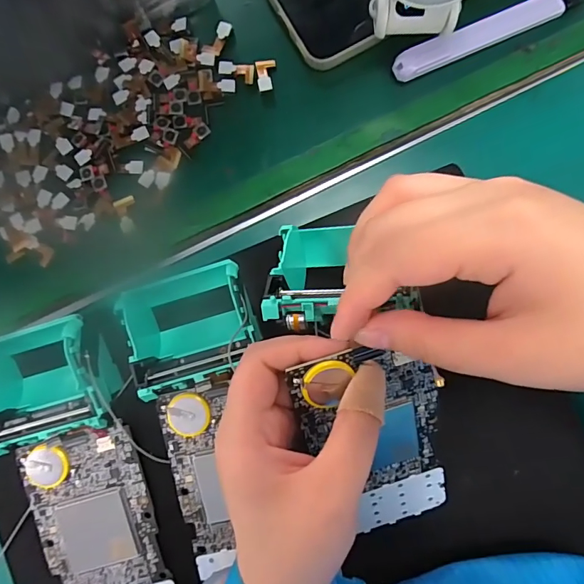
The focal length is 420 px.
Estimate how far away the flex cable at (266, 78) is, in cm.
26.6
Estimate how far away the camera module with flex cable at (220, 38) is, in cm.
26.9
